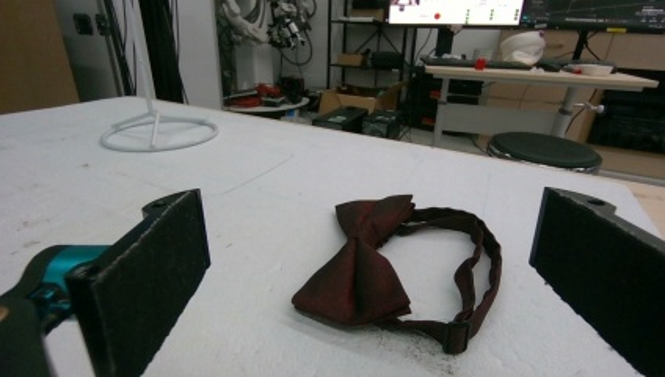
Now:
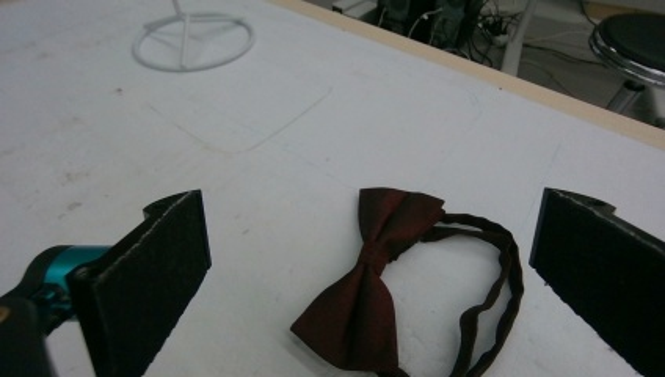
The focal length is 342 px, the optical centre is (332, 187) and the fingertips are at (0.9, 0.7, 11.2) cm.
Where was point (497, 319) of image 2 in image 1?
[487, 272]
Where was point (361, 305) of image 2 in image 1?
[360, 268]
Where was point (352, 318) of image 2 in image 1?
[354, 279]
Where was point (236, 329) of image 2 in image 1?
[230, 317]
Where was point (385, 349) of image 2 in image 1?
[393, 289]
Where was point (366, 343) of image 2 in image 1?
[373, 290]
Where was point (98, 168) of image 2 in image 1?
[60, 216]
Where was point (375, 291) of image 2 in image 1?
[371, 254]
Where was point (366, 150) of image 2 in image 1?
[333, 185]
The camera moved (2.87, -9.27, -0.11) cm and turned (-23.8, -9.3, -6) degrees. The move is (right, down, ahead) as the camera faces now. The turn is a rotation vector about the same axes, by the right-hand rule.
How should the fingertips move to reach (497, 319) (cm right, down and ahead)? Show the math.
Same point in image 1: (487, 272)
Lens distortion: small
Without the rotation = (487, 272) rotated by (23.8, 9.3, 6) degrees = (552, 149)
Parallax in y = 149 - 319 = -170 px
Pixels from centre = 149 - 187 = -38 px
Depth = (focal length × move down - pixels from centre × move ahead) / parallax = (342 × (-9.27) - (-38) × (-0.11)) / (-170) = (-3170.34 - 4.18) / (-170) = -3174.52 / (-170) = 18.7 cm
Right of the camera = (x - centre x) × depth / focal length = (497 - 332) × 18.7 / 342 = 9.0 cm
Down from the camera = (y - centre y) × depth / focal length = (319 - 187) × 18.7 / 342 = 7.2 cm
Offset = (right, down, depth) - fingertips = (9.0, 7.2, 18.7) - (0.9, 0.7, 11.2) = (8.1, 6.5, 7.5) cm
Between the fingers? no
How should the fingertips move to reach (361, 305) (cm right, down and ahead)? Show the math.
Same point in image 1: (360, 268)
Lens distortion: small
Without the rotation = (360, 268) rotated by (23.8, 9.3, 6) degrees = (416, 129)
Parallax in y = 129 - 305 = -176 px
Pixels from centre = 129 - 187 = -58 px
Depth = (focal length × move down - pixels from centre × move ahead) / parallax = (342 × (-9.27) - (-58) × (-0.11)) / (-176) = (-3170.34 - 6.38) / (-176) = -3176.72 / (-176) = 18.0 cm
Right of the camera = (x - centre x) × depth / focal length = (361 - 332) × 18.0 / 342 = 1.5 cm
Down from the camera = (y - centre y) × depth / focal length = (305 - 187) × 18.0 / 342 = 6.2 cm
Offset = (right, down, depth) - fingertips = (1.5, 6.2, 18.0) - (0.9, 0.7, 11.2) = (0.6, 5.5, 6.8) cm
Between the fingers? no
